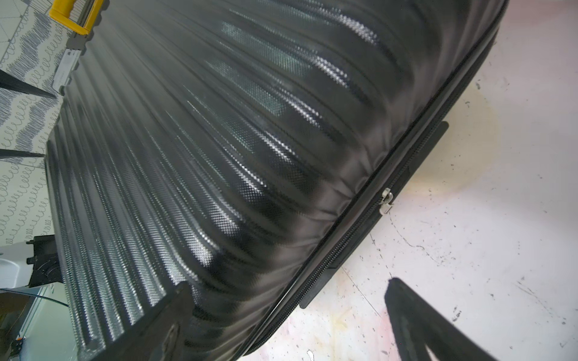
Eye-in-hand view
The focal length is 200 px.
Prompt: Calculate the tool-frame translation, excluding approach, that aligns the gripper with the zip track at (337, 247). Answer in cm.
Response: right 3.9 cm, down 2.8 cm

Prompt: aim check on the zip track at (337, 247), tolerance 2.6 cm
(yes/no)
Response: no

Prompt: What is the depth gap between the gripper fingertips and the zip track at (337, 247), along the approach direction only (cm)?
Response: 5.7 cm

